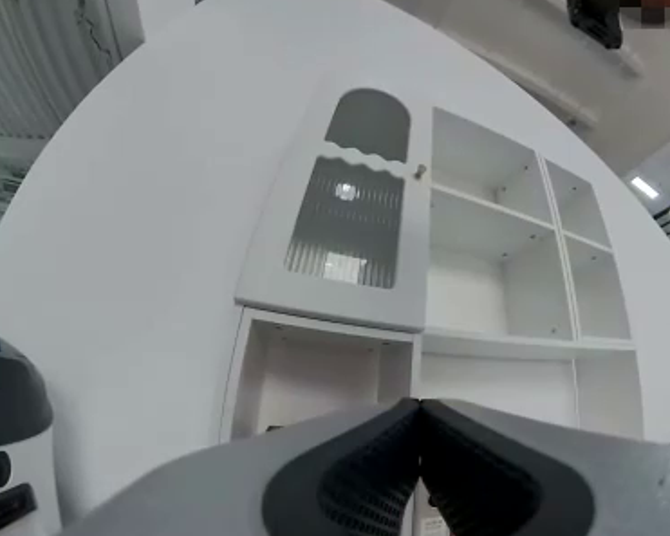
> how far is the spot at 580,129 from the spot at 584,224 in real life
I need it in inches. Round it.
215 in.
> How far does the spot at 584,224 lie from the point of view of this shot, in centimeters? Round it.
70 cm.
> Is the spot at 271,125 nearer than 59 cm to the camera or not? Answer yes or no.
No.
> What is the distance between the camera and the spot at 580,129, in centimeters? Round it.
359 cm.
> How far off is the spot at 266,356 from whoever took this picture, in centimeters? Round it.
61 cm.
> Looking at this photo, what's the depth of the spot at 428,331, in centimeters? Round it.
43 cm.
